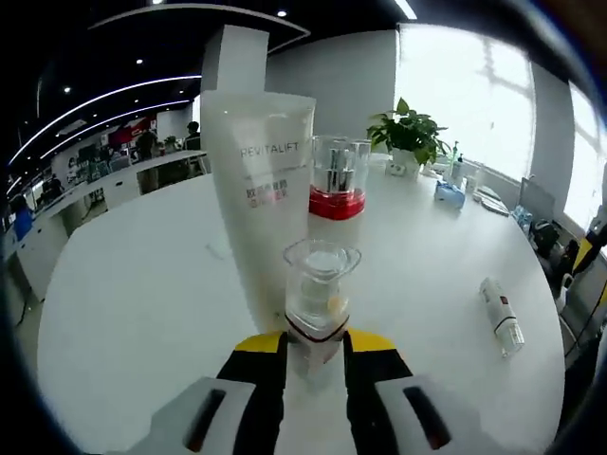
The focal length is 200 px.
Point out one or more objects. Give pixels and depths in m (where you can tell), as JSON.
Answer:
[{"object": "round white table", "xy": [133, 284]}, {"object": "red-collared pump bottle", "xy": [338, 191], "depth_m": 0.124}, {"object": "tall white tube", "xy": [261, 199], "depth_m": 0.090}, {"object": "small bottle", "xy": [319, 305], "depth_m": 0.089}, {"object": "potted plant", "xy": [413, 133], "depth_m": 0.684}]

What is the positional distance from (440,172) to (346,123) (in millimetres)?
1564

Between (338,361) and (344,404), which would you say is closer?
(344,404)

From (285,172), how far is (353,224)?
0.210 feet

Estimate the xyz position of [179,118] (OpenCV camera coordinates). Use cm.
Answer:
(-406.4, -375.2, 424.9)

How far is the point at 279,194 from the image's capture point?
95 millimetres

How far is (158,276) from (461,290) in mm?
437

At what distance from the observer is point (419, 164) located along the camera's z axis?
0.73m

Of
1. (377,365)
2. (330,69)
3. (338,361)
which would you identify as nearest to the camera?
(377,365)

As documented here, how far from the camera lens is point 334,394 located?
0.414 feet

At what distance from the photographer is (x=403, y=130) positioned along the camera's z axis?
703mm

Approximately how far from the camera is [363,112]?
204.8 centimetres

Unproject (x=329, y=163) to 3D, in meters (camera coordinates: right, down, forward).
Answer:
(0.011, -0.049, 0.120)

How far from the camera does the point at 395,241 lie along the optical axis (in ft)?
1.09

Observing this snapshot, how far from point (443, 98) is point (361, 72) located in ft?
3.47

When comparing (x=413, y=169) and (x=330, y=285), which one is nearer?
(x=330, y=285)

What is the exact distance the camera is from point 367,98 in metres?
1.93

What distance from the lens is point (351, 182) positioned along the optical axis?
0.12 meters
